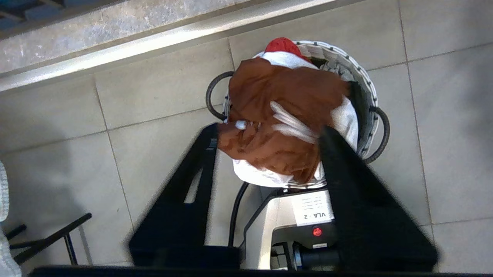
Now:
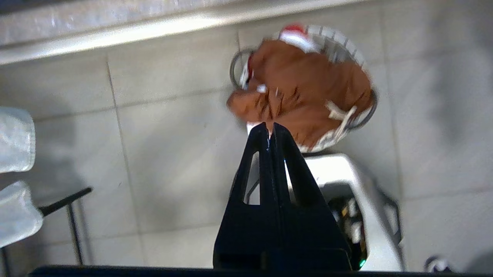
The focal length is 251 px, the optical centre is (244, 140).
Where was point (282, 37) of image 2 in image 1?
[266, 54]
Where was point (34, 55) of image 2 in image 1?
[19, 83]
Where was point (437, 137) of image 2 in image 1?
[475, 151]
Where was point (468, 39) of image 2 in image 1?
out of view
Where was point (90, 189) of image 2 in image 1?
[89, 216]
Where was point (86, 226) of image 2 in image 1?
[89, 252]
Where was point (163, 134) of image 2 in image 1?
[157, 157]
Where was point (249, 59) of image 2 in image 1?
[229, 84]
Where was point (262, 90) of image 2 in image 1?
[242, 126]
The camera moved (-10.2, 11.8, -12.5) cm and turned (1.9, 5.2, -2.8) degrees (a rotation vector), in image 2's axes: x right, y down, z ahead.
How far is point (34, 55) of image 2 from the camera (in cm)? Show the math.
In image 1: (19, 83)
Lens distortion: small
With the camera's turn undone = (19, 83) rotated by (-1.9, -5.2, 2.8) degrees = (-20, 74)
Shift in x = -20 - 34 = -54 px
Pixels from centre = -20 - 244 = -264 px
Depth = (focal length × move right - pixels from centre × move ahead) / shift = (251 × (-10.2) - (-264) × (-12.5)) / (-54) = (-2560.2 - 3300) / (-54) = -5860.2 / (-54) = 108.5 cm
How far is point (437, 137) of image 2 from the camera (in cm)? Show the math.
In image 1: (475, 151)
Lens distortion: small
With the camera's turn undone = (475, 151) rotated by (-1.9, -5.2, 2.8) degrees = (436, 168)
Shift in y = 168 - 137 = 31 px
Pixels from centre = 168 - 140 = 28 px
Depth = (focal length × move down - pixels from centre × move ahead) / shift = (251 × 11.8 - 28 × (-12.5)) / 31 = (2961.8 - (-350)) / 31 = 3311.8 / 31 = 106.8 cm
